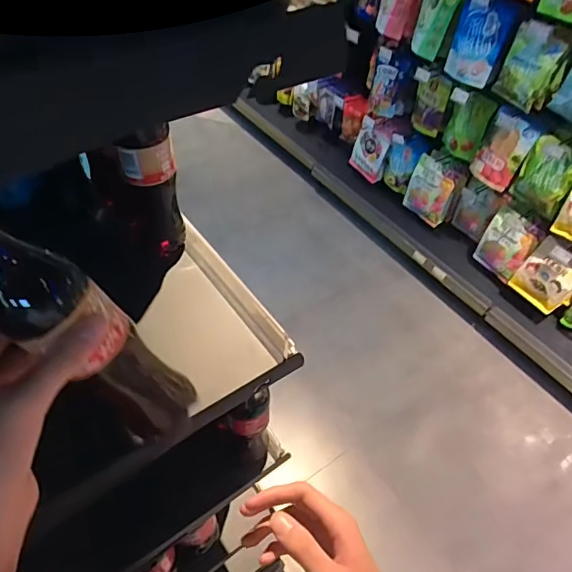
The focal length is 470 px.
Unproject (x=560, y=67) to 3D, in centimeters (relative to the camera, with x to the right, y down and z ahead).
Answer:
(87.2, -69.5, 148.4)

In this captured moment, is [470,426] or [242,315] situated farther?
[470,426]

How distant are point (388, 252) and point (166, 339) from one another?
1.846m

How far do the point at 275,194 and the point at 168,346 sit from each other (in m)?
1.981

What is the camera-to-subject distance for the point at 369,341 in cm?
187.5

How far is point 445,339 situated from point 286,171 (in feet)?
3.770

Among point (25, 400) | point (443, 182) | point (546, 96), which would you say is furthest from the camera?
point (443, 182)

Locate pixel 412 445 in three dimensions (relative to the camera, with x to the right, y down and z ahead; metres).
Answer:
(0.480, 0.606, 1.770)

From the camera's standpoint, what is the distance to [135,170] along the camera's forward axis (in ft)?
1.654

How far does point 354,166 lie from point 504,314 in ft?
3.461

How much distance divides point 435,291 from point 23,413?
203.2 cm

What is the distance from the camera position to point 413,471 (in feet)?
5.771

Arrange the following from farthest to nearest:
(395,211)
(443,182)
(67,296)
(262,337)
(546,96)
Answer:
1. (395,211)
2. (443,182)
3. (546,96)
4. (262,337)
5. (67,296)

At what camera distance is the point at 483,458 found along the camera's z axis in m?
1.757

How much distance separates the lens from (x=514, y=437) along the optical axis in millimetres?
1781

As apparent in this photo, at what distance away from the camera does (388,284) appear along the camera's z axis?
2136 millimetres

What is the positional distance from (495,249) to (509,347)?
1.352ft

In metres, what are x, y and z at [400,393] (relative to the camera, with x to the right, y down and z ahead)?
(0.436, 0.413, 1.789)

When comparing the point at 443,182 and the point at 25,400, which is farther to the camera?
the point at 443,182

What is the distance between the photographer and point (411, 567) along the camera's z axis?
1.558m

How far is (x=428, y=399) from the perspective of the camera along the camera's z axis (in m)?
1.827

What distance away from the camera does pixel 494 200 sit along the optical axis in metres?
1.898

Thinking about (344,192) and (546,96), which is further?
(344,192)
